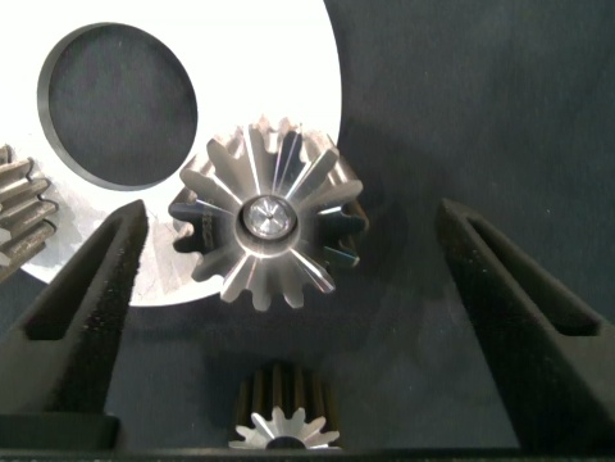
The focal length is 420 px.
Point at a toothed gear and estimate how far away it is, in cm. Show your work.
Pixel: (265, 203)
Edges: (219, 135), (309, 283)
Size in the image = √((309 - 219)² + (283 - 135)²) = 173 px
True size ≈ 4.7 cm
Distance from the camera = focal length × true size / size in the image = 420 × 4.7 / 173 = 11.4 cm
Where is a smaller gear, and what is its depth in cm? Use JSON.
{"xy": [282, 392], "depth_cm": 15.8}
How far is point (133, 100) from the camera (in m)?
0.133
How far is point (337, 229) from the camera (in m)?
0.106
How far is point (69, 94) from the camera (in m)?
0.134
